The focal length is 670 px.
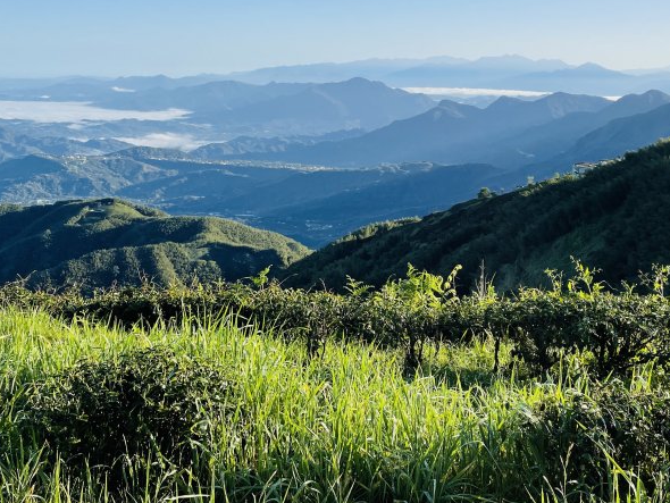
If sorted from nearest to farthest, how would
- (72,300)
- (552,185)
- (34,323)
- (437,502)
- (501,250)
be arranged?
(437,502), (34,323), (72,300), (501,250), (552,185)

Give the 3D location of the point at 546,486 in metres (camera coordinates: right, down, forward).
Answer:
(1.19, 1.31, 3.87)

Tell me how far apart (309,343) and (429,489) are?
4170 mm

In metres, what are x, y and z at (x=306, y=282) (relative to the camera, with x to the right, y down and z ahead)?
(-2.37, 2.47, 55.74)

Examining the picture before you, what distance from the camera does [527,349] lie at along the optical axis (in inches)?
303

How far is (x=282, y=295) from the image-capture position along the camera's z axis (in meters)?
8.86

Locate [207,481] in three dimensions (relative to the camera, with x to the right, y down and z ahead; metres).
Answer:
(-0.74, 1.33, 4.02)

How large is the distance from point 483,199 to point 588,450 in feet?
233

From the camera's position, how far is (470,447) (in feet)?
13.2

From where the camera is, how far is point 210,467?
3808mm

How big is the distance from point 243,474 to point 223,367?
93cm

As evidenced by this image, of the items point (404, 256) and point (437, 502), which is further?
point (404, 256)

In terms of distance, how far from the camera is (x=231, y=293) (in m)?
9.03

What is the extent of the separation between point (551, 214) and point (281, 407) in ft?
185

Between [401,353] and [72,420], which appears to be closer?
[72,420]

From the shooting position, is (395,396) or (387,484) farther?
(395,396)

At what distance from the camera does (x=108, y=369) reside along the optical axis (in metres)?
4.36

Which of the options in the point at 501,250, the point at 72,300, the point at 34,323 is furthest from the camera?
the point at 501,250

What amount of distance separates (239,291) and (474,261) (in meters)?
45.6

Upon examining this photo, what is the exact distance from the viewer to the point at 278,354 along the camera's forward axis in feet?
18.4

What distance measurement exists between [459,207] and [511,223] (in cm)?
1356

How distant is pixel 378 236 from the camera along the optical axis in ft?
230

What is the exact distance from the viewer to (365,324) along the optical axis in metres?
8.11
